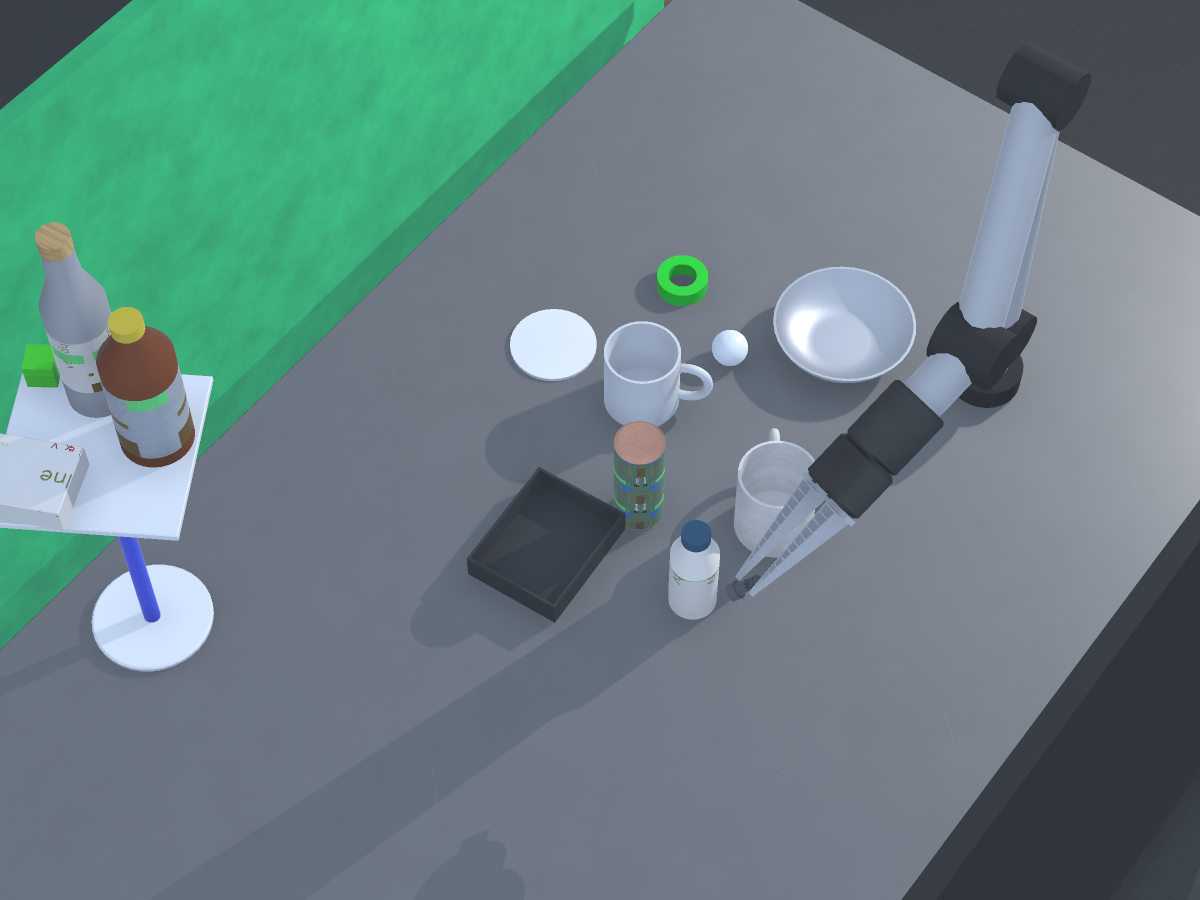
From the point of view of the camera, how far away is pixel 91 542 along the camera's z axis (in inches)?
104.64

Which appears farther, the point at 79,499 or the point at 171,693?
the point at 171,693

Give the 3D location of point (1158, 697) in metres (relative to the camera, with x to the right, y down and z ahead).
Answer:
(0.539, 0.239, 2.299)

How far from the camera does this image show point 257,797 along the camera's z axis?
2349 mm

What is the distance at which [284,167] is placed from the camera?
2577mm

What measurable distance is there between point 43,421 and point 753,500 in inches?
27.98

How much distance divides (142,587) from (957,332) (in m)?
0.847

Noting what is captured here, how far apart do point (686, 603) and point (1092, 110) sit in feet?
5.784

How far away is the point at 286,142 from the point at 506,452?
1.336ft

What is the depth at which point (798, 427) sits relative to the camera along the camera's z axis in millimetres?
2593

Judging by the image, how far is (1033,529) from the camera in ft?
8.269

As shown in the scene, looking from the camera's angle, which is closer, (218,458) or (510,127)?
(218,458)

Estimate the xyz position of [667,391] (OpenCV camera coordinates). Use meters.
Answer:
(0.072, -0.063, 2.551)

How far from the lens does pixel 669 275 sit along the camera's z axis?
269.7 centimetres

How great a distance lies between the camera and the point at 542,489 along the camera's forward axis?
100.22 inches

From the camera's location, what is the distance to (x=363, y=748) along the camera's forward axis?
237.9 cm

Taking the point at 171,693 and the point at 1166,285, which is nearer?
the point at 171,693
